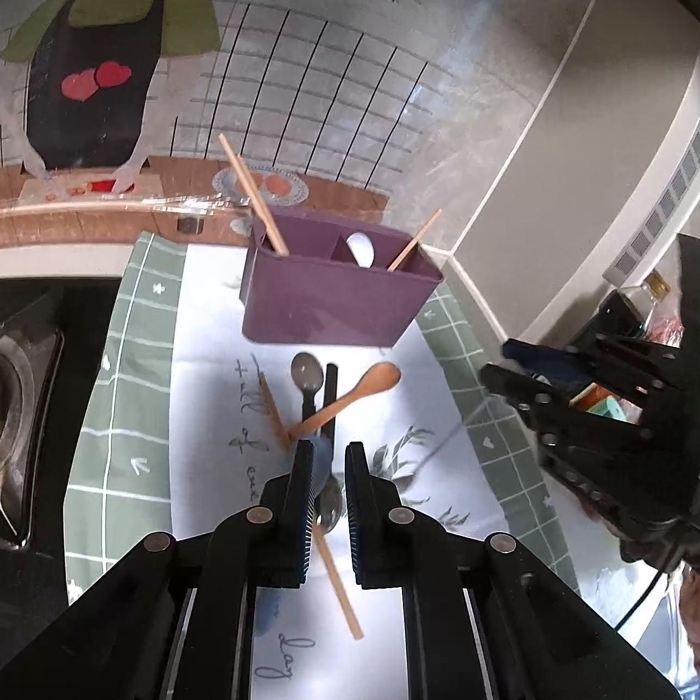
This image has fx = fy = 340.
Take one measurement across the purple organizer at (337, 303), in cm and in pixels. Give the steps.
True size ≈ 13.5 cm
Edge pixels: (339, 345), (343, 216)
Size in pixels = √((343 − 339)² + (345 − 216)²) = 129 px
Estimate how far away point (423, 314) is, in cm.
44.4
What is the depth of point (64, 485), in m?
0.17
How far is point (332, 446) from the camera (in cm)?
27.9
